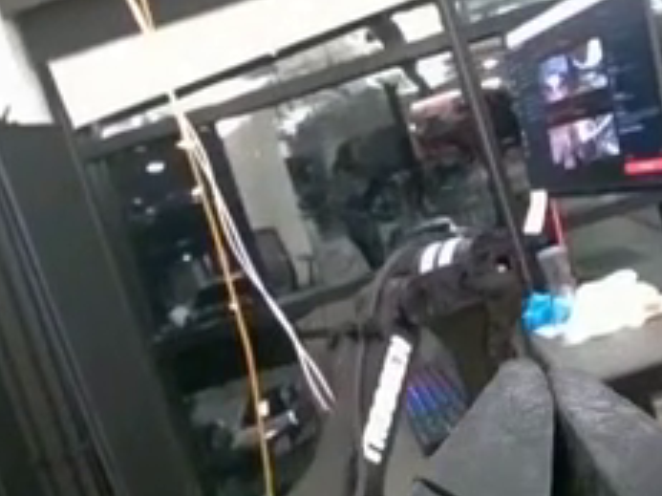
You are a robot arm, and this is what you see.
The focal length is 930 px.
> Is it the spot at pixel <394, 153> or the spot at pixel <517, 116> that's farther from the camera?
Farther: the spot at pixel <394, 153>
> How far away from the viewer does the spot at pixel <136, 362> sit?
It's roughly 3.44 m from the lens.
> How much farther into the scene does the spot at pixel <379, 50> lie than the spot at pixel <540, 336>?
Roughly 2.16 m.
> How far away does the spot at pixel <310, 50> sit from the point where this was shot?
I'd say 3.68 m.
> What is the distance between the camera and the spot at pixel <173, 465>?
The depth is 3.52 m.
